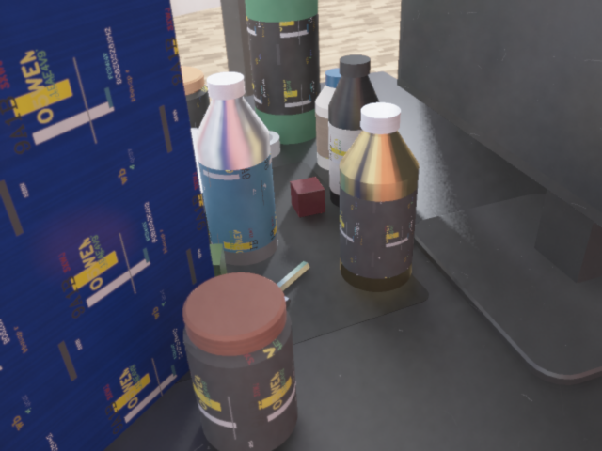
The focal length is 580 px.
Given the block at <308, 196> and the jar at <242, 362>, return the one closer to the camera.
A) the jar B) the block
A) the jar
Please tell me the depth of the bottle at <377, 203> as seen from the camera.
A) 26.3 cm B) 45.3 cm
B) 45.3 cm
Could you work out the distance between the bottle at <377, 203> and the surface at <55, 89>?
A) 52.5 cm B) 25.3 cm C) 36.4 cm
B) 25.3 cm
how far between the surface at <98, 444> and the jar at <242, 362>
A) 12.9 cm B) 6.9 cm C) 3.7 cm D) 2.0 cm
A) 12.9 cm
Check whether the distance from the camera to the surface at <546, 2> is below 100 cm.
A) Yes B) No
A) Yes
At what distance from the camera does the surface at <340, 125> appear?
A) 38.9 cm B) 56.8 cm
B) 56.8 cm
